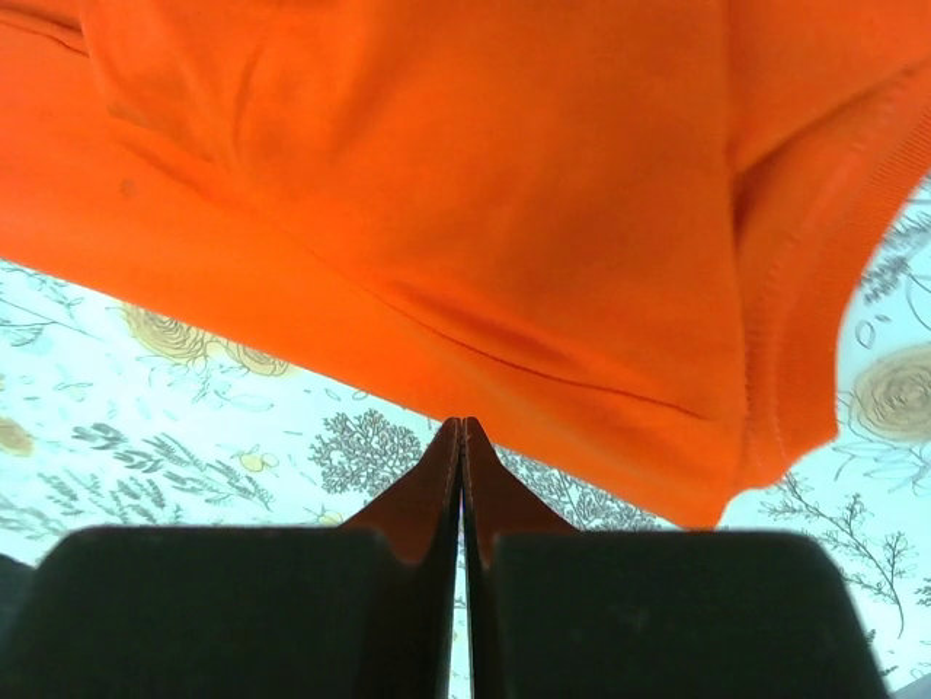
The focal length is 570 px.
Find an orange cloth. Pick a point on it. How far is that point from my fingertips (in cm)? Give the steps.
Where the fingertips would meet: at (460, 429), depth ≈ 14.9 cm
Orange cloth: at (584, 224), depth ≈ 17.0 cm
Forward = object depth - fingertip depth = 17.0 - 14.9 = 2.1 cm
Right of the fingertips ≈ 3.7 cm
Down from the fingertips ≈ -5.8 cm
Distance = √(forward² + right² + down²) = √(2.1² + 3.7² + (-5.8)²) = 7.2 cm
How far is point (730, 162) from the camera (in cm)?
15.7
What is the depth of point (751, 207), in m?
0.16
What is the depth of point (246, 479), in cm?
27.5
